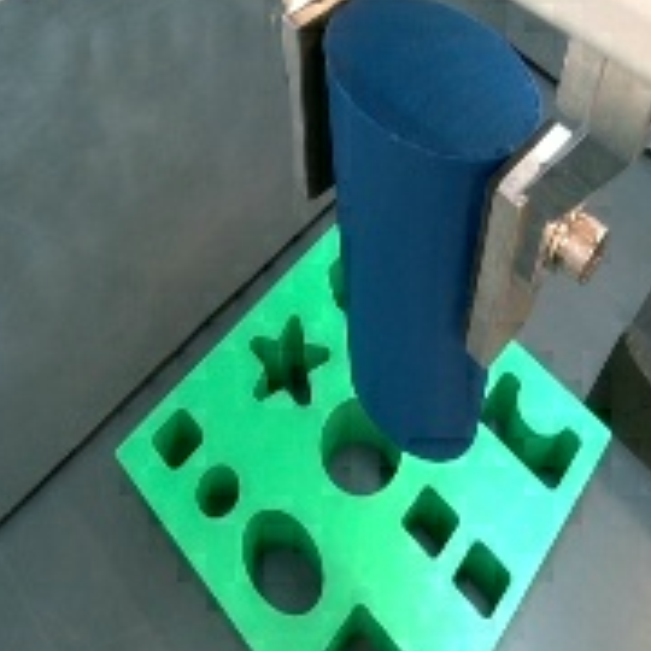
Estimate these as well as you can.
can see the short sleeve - no
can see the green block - yes
